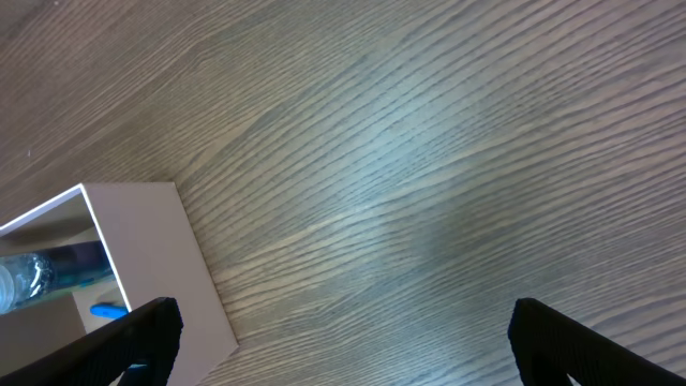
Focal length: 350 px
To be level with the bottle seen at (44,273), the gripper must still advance 16.1 centimeters.
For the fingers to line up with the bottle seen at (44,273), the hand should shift 24.9 centimeters to the left.
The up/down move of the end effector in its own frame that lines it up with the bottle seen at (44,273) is 11.2 centimeters down.
